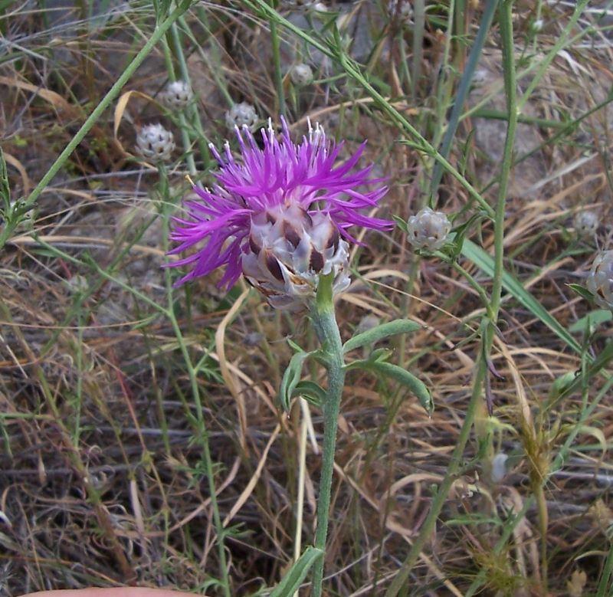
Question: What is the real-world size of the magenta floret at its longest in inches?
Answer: 1.5

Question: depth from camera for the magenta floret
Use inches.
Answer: 8.4

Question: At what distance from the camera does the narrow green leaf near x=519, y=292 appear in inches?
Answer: 11.8

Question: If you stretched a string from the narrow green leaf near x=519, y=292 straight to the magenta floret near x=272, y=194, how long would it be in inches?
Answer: 4.2

